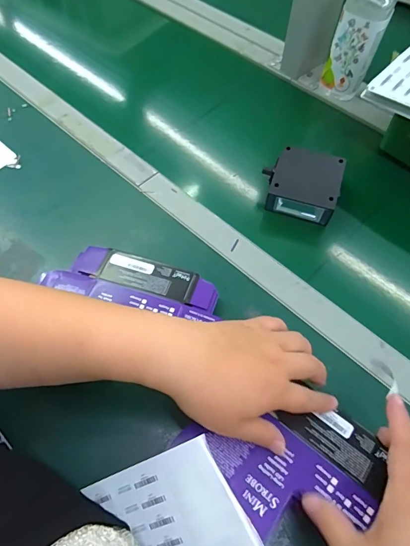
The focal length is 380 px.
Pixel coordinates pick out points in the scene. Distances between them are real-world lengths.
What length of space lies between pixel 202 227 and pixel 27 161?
28.0cm

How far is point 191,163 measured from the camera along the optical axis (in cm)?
173.8

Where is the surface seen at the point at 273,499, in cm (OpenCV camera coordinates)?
(5.2, 17.4, 29.0)

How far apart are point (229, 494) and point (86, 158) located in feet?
1.518

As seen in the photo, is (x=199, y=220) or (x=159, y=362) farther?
(x=199, y=220)

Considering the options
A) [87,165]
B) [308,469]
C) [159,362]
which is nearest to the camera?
[159,362]

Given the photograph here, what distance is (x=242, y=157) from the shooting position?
5.388ft

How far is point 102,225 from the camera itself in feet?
1.639

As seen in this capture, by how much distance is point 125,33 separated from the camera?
3.546 ft

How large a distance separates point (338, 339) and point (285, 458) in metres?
0.156

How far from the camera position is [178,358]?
0.273 m

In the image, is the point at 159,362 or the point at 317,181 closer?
the point at 159,362

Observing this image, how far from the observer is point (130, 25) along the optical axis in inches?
41.02

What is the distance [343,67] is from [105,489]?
2.048 ft

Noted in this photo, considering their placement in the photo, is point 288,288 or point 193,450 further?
point 288,288

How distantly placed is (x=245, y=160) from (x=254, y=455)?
1.493 m

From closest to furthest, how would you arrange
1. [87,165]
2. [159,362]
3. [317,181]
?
[159,362]
[317,181]
[87,165]

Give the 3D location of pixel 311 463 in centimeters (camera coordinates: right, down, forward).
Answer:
(8.7, 15.5, 30.7)

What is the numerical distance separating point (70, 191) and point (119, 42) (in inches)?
33.46

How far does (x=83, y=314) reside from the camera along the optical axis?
0.286 m

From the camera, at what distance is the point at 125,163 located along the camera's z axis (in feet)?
1.769

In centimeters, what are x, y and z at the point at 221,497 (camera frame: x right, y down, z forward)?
(1.2, 16.6, 27.9)

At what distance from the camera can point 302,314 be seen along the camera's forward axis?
431 millimetres
